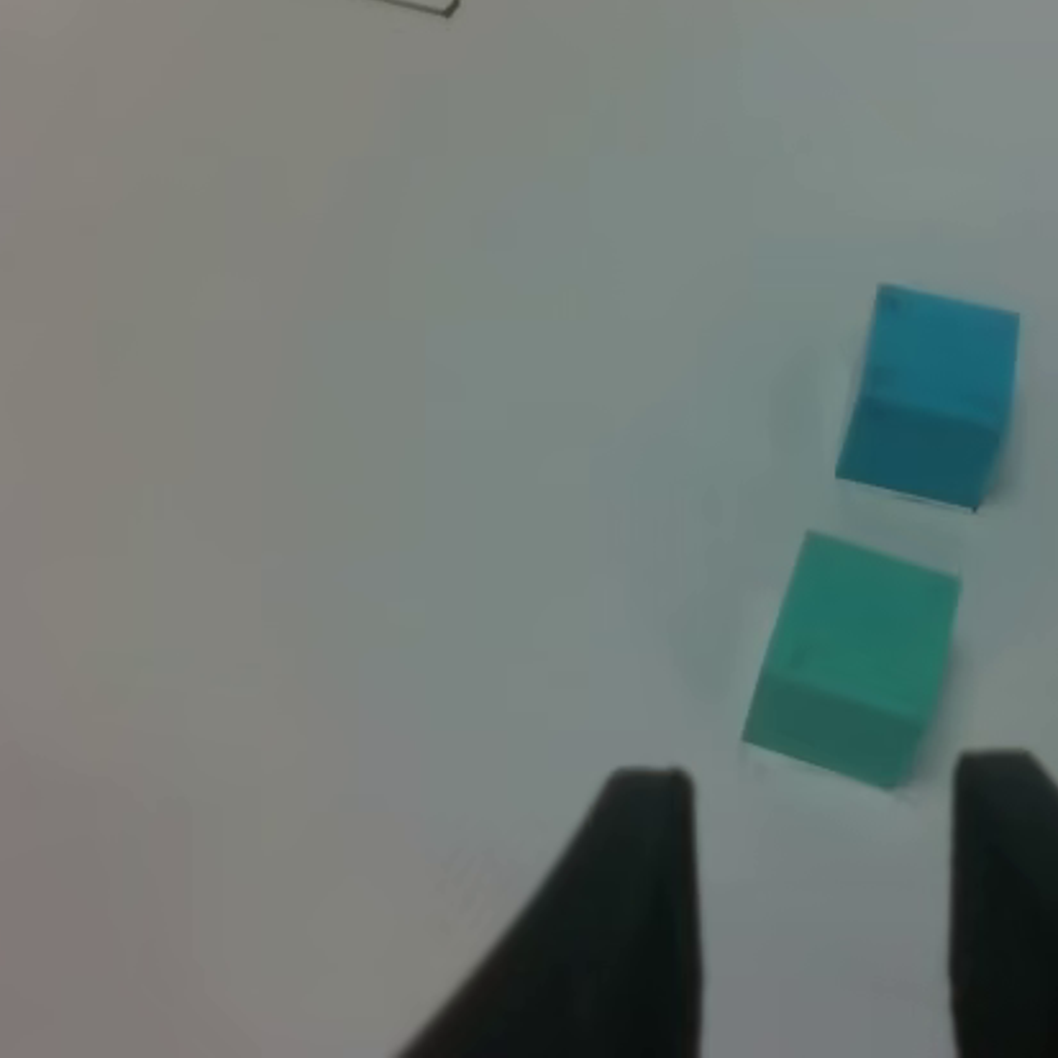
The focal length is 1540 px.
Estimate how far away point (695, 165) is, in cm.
50.5
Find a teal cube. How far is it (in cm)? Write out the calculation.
Location: (854, 654)
Opposite edges: (824, 768), (891, 558)
Size in the image = √((891 − 824)² + (768 − 558)²) = 220 px
Physical size ≈ 5.3 cm
Distance from the camera = focal length × physical size ÷ size in the image = 1540 × 5.3 ÷ 220 = 37.1 cm
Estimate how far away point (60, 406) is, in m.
0.41
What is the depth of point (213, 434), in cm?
41.5
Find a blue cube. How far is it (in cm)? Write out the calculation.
Location: (936, 385)
Opposite edges: (913, 496), (956, 301)
Size in the image = √((956 − 913)² + (496 − 301)²) = 200 px
Physical size ≈ 5.5 cm
Distance from the camera = focal length × physical size ÷ size in the image = 1540 × 5.5 ÷ 200 = 42.4 cm
